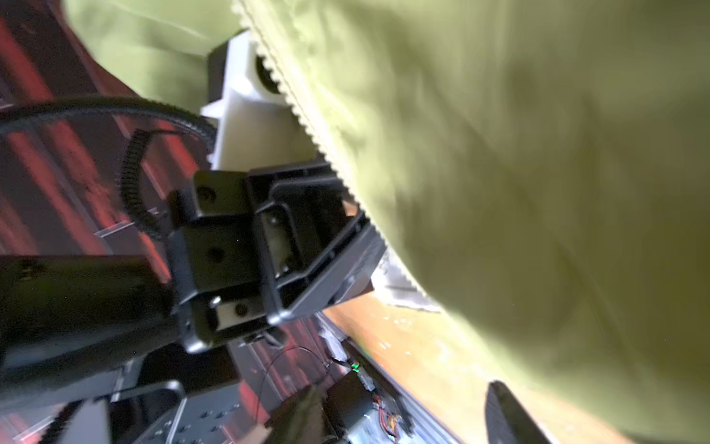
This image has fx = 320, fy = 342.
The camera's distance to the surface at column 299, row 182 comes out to 14.1 centimetres.
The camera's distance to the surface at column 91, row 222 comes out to 63.9 centimetres.
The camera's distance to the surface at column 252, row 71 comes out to 16.9 centimetres.
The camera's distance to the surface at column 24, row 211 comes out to 60.8 centimetres.
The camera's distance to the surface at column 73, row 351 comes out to 15.4 centimetres.
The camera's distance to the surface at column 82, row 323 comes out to 16.2 centimetres.
